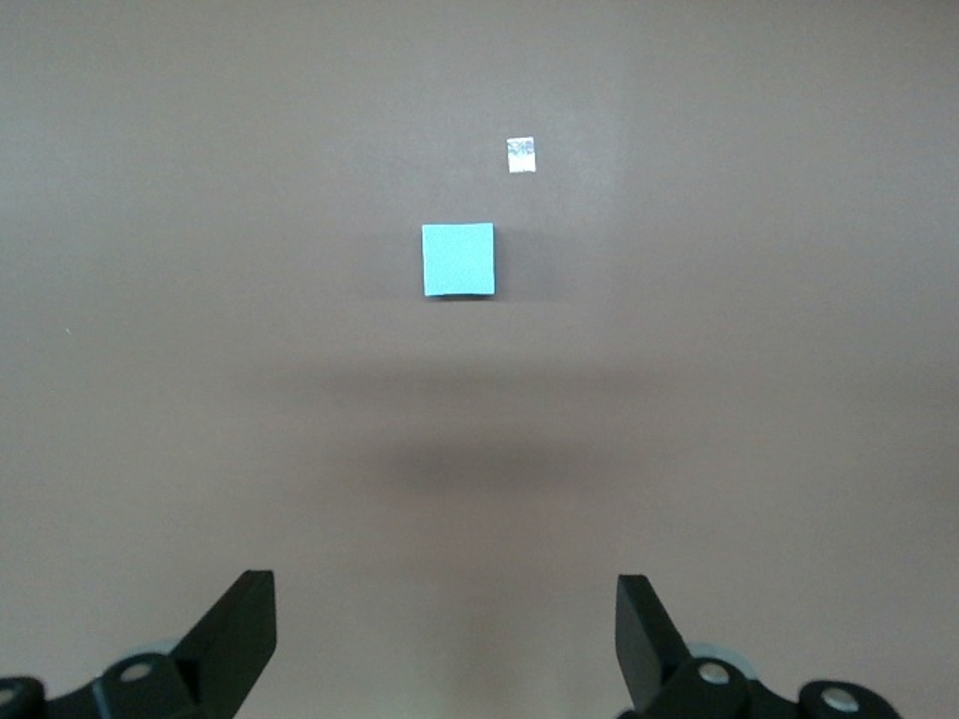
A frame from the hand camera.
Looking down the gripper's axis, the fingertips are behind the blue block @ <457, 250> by 35.1 centimeters.
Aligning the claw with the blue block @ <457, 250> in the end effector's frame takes 1.3 centimeters left and 13.1 centimeters up.
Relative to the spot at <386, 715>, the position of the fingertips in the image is higher.
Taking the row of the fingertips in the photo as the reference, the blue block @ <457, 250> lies above it.
